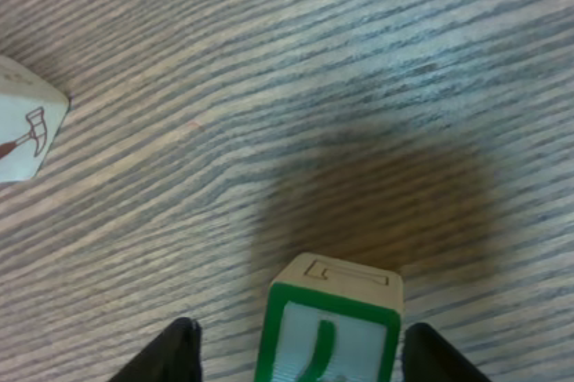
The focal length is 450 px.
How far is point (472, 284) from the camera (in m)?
0.119
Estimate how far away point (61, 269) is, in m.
0.142
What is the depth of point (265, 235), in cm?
12.8
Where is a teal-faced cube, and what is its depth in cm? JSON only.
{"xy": [331, 328], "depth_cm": 9.4}
